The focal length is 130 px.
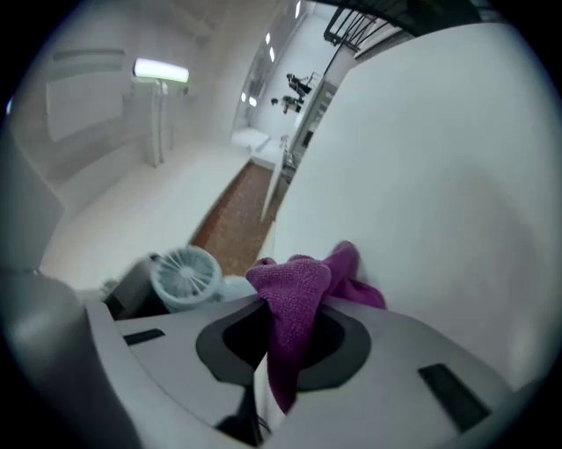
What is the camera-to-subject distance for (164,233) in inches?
43.59

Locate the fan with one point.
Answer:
(185, 272)

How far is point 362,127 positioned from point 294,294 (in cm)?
23.5

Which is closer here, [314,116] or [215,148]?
[314,116]

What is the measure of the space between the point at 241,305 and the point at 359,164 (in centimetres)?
19.9

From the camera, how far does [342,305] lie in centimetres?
7.1

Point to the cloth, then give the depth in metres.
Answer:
(294, 280), 0.079 metres

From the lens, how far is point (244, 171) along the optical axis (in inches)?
108.26

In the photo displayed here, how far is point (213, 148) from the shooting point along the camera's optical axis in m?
2.755

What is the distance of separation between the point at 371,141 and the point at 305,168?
0.248 meters

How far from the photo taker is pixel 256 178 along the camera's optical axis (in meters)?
2.714

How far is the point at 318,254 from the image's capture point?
0.195 m

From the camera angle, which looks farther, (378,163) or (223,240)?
(223,240)

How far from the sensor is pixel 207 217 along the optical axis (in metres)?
1.548

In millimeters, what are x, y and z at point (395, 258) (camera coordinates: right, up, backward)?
(89, -27, -82)

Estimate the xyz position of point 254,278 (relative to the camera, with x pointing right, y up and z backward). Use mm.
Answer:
(-19, -39, -91)

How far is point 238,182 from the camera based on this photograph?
7.808ft

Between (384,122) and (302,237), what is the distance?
236 millimetres

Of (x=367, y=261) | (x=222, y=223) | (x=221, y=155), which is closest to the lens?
(x=367, y=261)
